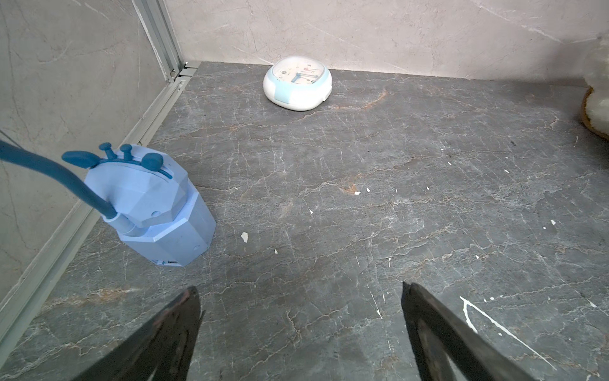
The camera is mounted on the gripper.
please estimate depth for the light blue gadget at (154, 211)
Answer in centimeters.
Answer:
Roughly 14.1 centimeters.
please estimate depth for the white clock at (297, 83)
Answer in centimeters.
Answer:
Roughly 31.3 centimeters.
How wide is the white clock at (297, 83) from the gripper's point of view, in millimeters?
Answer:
Roughly 102 millimeters.
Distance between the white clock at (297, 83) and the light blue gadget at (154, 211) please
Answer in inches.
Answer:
Roughly 9.7 inches.
